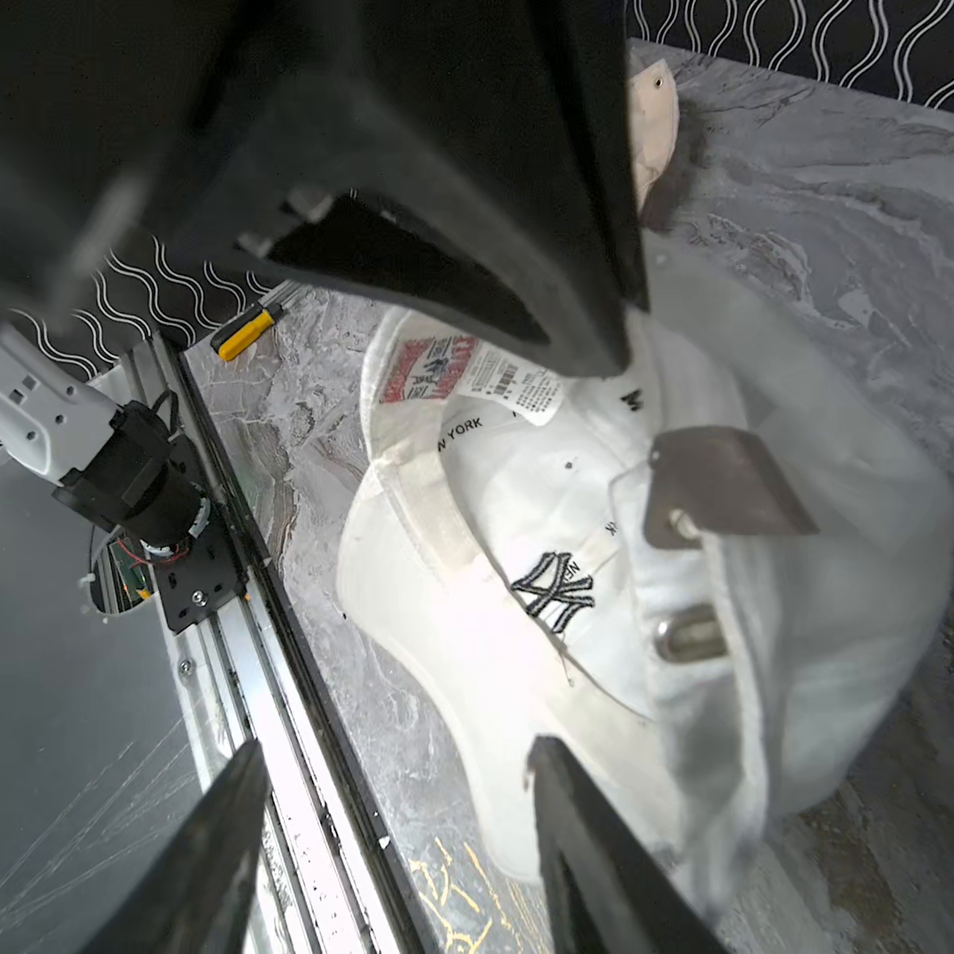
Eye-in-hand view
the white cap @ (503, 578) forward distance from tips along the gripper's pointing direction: 5.9 inches
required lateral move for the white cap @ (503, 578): Right
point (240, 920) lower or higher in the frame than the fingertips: Lower
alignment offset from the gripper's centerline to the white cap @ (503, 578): Right by 1.9 inches, down by 3.0 inches
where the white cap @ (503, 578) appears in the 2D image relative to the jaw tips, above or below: Above
